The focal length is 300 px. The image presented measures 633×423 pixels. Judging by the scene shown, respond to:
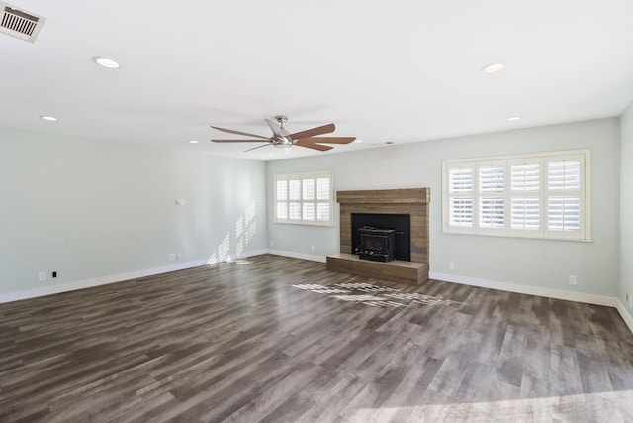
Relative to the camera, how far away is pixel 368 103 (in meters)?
3.40

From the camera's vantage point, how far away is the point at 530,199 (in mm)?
4523

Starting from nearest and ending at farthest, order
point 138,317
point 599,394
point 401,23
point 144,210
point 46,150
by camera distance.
1. point 401,23
2. point 599,394
3. point 138,317
4. point 46,150
5. point 144,210

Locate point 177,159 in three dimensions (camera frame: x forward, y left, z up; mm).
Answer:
(6355, 2915, 1079)

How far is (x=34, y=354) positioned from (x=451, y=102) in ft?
16.3

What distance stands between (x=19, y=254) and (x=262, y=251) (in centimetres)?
479

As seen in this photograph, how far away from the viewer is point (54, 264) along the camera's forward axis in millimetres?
4855

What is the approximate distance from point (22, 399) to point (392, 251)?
5.11 m

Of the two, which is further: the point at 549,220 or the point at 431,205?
the point at 431,205

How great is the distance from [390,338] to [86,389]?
2.69 m

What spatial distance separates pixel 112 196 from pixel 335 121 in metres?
4.28

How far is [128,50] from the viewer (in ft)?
7.13

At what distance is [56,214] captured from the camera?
16.0ft

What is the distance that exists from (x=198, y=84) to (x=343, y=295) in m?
3.41

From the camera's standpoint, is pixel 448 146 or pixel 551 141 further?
pixel 448 146

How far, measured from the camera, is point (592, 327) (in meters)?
3.40

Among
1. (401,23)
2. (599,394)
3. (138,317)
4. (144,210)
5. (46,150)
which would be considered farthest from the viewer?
(144,210)

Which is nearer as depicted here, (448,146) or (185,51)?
(185,51)

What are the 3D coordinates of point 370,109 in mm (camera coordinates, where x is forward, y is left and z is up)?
(3609, -642, 1213)

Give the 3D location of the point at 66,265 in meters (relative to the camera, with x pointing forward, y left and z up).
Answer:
(4.97, 4.10, -0.89)

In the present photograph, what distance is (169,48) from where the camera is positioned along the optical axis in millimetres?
2146

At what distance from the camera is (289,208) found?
7.80m

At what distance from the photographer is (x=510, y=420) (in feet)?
6.53
